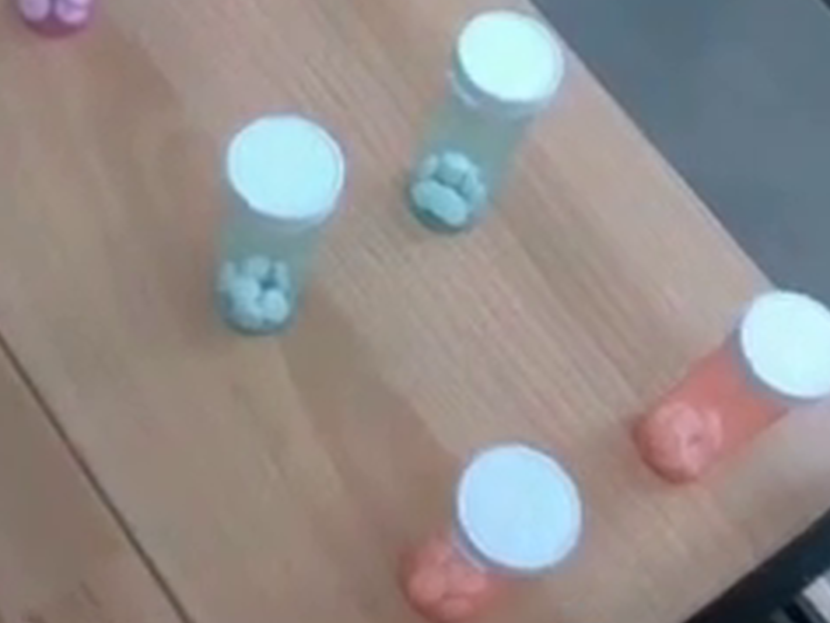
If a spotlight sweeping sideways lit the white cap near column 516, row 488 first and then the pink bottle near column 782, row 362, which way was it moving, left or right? right
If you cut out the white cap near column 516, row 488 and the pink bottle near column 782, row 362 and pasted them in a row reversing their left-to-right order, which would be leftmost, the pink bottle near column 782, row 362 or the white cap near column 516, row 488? the pink bottle
